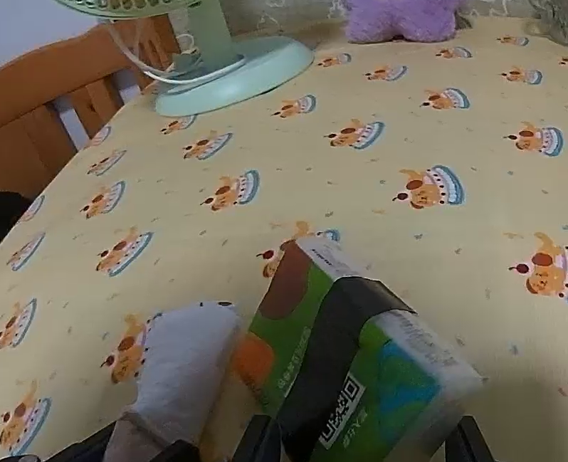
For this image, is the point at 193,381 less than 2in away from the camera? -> no
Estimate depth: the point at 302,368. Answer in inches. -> The camera is 4.8in from the point at 302,368.
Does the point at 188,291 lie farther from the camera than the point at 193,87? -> no
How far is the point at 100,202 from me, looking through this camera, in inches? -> About 12.5in.
